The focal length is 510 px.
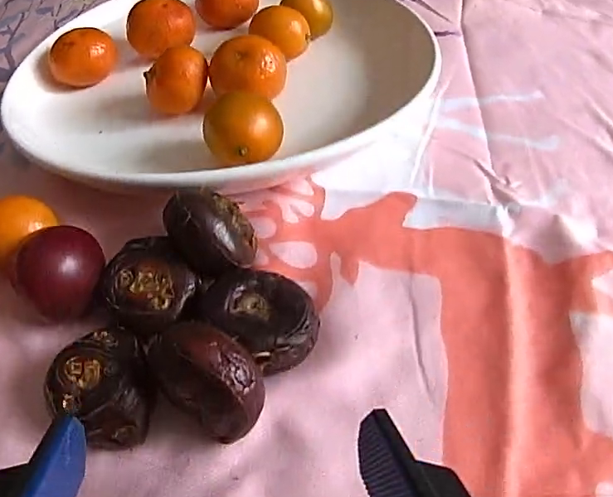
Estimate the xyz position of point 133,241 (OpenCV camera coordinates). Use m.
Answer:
(-0.068, -0.003, 0.194)

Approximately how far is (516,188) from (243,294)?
0.477ft

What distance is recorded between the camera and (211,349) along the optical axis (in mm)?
142

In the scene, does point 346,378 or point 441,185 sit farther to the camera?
point 441,185

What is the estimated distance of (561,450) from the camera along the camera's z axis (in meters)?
0.151

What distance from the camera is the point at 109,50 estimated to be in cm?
28.9

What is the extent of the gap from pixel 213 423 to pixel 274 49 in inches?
7.54

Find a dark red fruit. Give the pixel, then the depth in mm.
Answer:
[59,270], 172 mm

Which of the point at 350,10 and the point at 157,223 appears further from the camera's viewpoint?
the point at 350,10

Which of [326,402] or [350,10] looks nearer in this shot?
[326,402]

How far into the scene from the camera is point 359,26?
1.046ft

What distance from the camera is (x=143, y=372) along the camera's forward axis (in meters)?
0.161

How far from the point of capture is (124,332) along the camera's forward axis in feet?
0.565

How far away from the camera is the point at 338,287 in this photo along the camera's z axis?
0.654 feet

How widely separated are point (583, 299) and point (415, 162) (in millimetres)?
105

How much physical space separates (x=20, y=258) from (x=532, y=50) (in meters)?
0.350

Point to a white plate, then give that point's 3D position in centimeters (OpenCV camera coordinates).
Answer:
[364, 137], at (2.5, -4.6, 20.8)

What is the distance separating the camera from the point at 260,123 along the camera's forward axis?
0.710ft

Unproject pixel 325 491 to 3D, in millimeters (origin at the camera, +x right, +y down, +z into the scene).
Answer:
(8, 76, 148)
